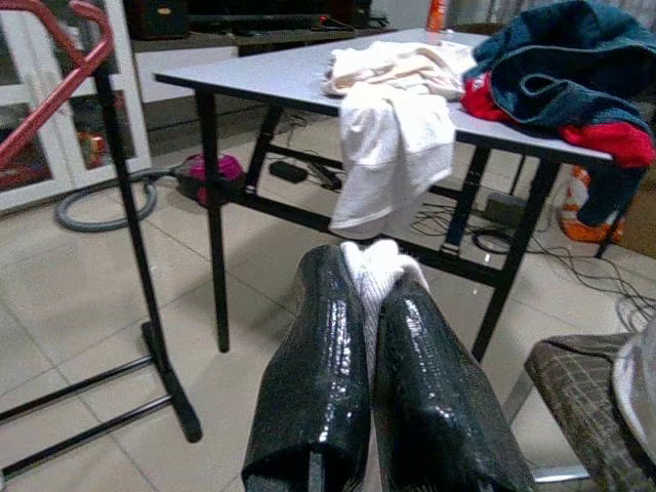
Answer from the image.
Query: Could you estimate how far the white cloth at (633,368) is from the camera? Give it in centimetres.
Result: 51.4
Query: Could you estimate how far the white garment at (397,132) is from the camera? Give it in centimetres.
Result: 55.1
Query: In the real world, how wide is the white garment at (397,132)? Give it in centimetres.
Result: 15.4
